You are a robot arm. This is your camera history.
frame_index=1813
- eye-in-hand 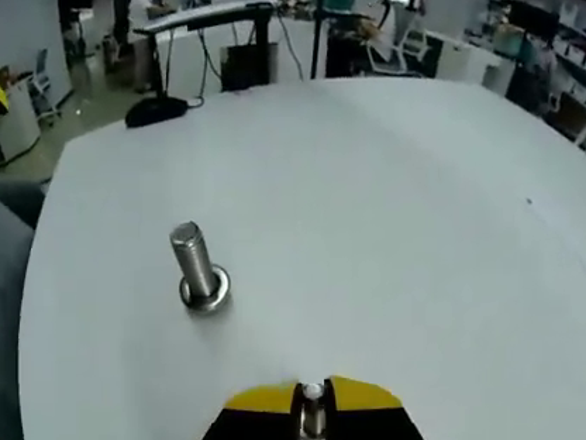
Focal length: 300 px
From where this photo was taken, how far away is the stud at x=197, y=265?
about 16.9 cm
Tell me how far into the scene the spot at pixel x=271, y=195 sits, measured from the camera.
about 29.4 cm
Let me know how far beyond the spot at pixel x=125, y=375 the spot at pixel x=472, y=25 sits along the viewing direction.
about 338.5 cm
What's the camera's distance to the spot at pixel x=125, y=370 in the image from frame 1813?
about 15.8 cm
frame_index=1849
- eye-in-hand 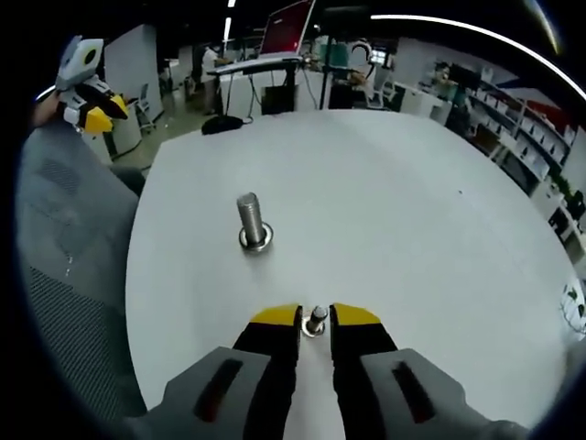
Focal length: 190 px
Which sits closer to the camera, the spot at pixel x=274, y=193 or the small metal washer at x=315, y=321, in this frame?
the small metal washer at x=315, y=321
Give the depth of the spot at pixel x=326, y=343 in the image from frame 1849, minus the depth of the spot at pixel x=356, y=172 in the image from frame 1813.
-18.6 cm
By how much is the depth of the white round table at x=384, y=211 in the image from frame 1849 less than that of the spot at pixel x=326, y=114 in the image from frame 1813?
19.5 cm
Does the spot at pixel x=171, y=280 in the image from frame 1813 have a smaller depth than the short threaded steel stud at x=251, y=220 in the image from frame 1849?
no
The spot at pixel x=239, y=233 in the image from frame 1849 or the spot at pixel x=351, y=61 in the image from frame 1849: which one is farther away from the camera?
the spot at pixel x=351, y=61 in the image from frame 1849
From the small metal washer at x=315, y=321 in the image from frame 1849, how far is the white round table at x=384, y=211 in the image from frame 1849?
about 18.9 cm
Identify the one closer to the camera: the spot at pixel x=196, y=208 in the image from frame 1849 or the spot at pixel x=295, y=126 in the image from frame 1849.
the spot at pixel x=196, y=208 in the image from frame 1849
